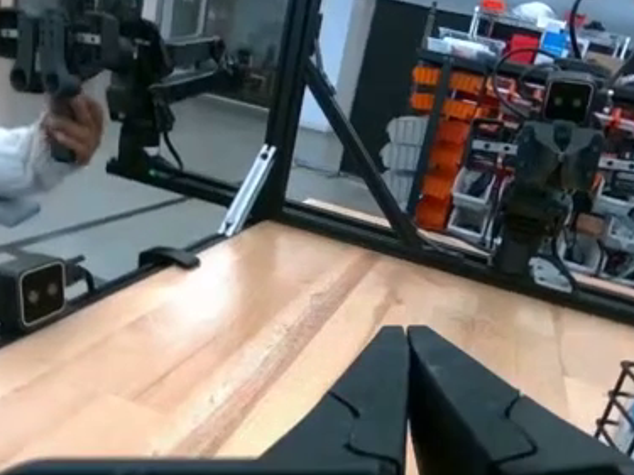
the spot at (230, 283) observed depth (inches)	23.0
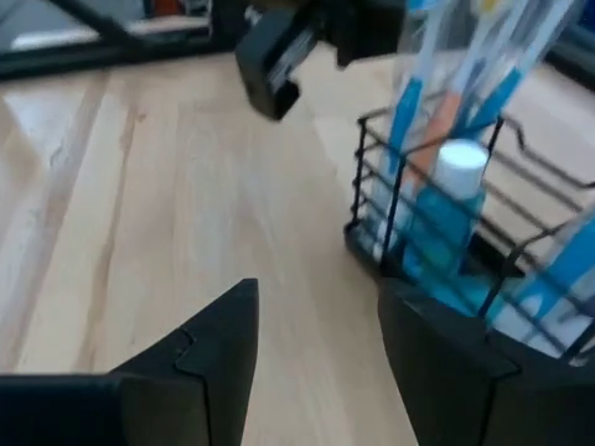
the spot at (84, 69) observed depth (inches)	21.2
